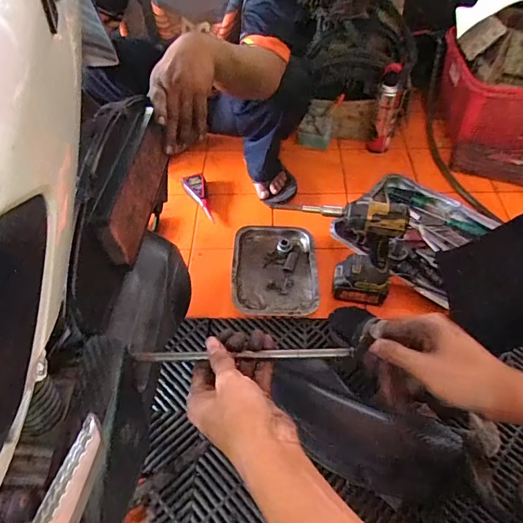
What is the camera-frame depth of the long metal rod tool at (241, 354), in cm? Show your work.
Edge pixels: (133, 357), (354, 352)
Real size across the line of sight ~ 21.5 cm
Apparent size = sqrt((354 - 133)**2 + (357 - 352)**2) = 221 px
Focal length ~ 430 px
Distance = focal length * real size / apparent size = 430 * 21.5 / 221 = 41.8 cm
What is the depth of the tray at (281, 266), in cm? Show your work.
Edge pixels: (275, 226), (275, 316)
Real size across the line of sight ~ 20.6 cm
Apparent size = 316 - 226 = 90 px
Distance = focal length * real size / apparent size = 430 * 20.6 / 90 = 98.4 cm
